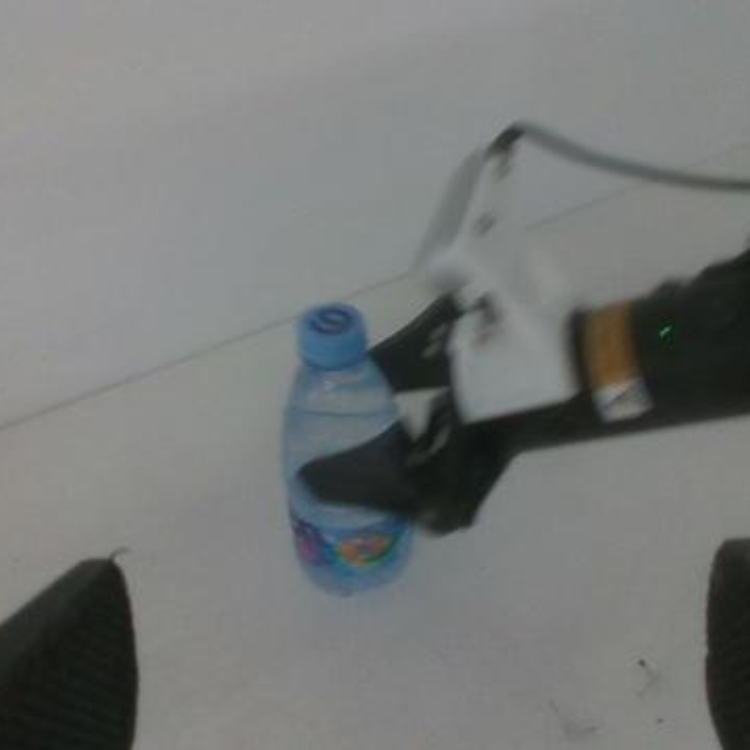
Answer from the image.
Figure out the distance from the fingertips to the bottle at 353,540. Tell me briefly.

0.359 metres in a straight line.

